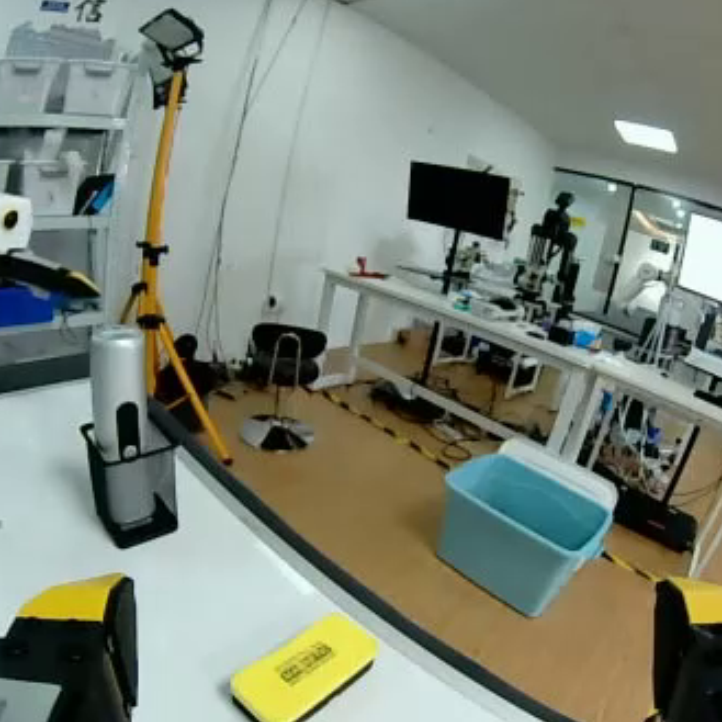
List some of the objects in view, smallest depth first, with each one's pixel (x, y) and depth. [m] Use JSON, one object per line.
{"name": "silver cylinder", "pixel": [117, 354], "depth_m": 0.318}
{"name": "black mesh pen holder", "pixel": [134, 499], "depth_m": 0.356}
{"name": "white storage bin", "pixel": [99, 88], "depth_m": 1.249}
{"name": "white storage bin", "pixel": [49, 185], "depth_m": 1.296}
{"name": "light blue plastic bin", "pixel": [512, 527], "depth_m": 1.331}
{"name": "yellow tripod", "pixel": [143, 299], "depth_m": 1.794}
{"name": "black monitor", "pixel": [461, 200], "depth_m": 2.357}

